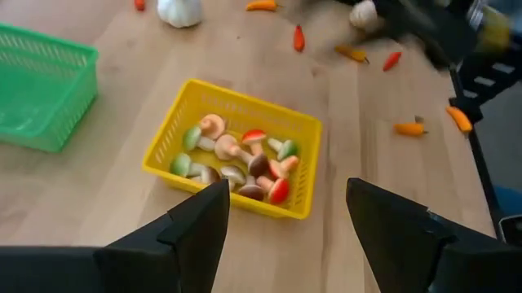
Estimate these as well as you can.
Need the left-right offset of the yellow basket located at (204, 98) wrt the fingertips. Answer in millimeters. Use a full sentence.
The lateral offset of the yellow basket located at (204, 98) from the gripper fingertips is 75 mm to the left.
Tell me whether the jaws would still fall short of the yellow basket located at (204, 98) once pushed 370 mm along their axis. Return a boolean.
False
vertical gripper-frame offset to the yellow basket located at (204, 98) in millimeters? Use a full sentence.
Looking through the wrist camera, the vertical separation between the gripper's forward line and the yellow basket located at (204, 98) is 9 mm up.
